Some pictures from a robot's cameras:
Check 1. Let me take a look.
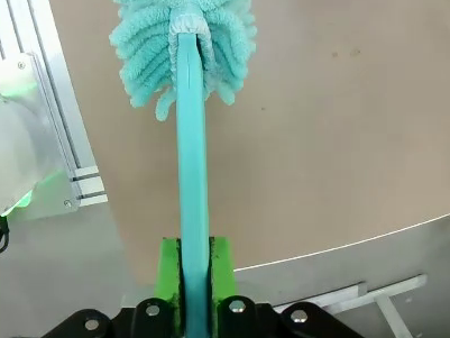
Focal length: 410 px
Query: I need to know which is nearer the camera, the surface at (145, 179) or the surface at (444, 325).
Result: Of the surface at (145, 179) and the surface at (444, 325), the shallower in depth is the surface at (145, 179).
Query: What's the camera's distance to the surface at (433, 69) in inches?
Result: The surface at (433, 69) is at a depth of 15.2 inches.
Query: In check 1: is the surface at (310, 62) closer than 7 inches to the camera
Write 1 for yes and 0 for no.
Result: 0
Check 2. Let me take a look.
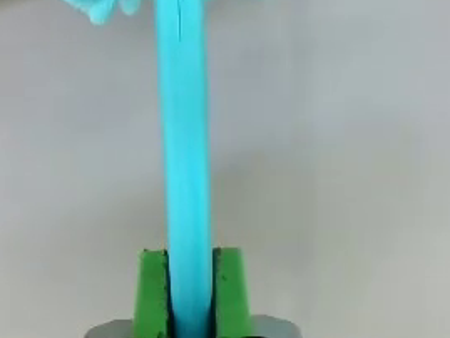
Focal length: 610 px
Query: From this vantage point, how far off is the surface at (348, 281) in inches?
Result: The depth of the surface at (348, 281) is 13.0 inches.
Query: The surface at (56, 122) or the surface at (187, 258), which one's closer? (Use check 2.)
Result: Checking the surface at (187, 258) against the surface at (56, 122), the one with less depth is the surface at (187, 258).
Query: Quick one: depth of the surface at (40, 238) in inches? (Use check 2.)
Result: In camera coordinates, the surface at (40, 238) has a depth of 13.3 inches.
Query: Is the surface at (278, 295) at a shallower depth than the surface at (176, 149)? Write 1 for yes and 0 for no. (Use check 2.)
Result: 0
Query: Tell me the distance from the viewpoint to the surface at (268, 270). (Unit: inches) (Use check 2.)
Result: The surface at (268, 270) appears at a camera distance of 13.0 inches.
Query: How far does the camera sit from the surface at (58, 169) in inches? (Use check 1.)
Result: The surface at (58, 169) appears at a camera distance of 21.5 inches.
